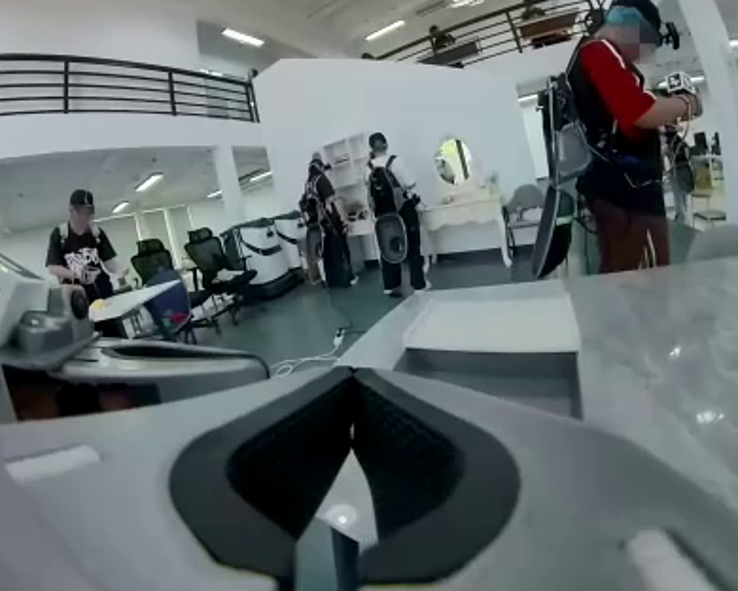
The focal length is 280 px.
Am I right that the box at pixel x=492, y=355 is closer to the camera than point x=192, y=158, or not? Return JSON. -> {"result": true}
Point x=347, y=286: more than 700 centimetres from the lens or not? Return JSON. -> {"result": false}
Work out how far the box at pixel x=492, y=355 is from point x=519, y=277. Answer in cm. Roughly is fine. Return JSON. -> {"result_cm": 244}
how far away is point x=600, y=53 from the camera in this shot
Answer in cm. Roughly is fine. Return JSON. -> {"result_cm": 57}
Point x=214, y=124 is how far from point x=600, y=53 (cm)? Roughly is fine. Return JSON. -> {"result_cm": 475}
